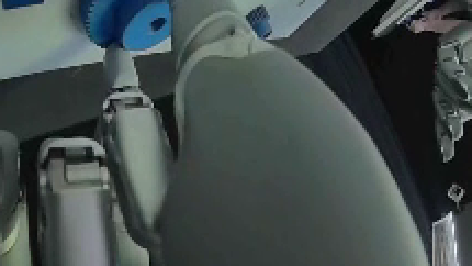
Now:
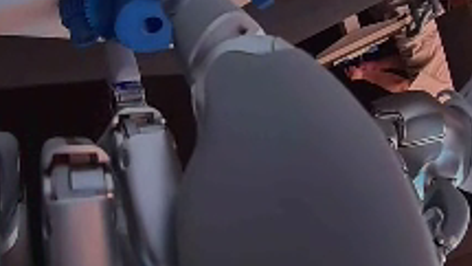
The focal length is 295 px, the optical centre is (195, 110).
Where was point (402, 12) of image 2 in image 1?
out of view
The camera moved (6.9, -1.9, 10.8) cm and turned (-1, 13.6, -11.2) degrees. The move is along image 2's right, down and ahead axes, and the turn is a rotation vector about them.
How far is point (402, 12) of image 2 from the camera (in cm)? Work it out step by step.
Same point in image 1: out of view, so can't triangulate
Estimated depth ≈ 126.9 cm
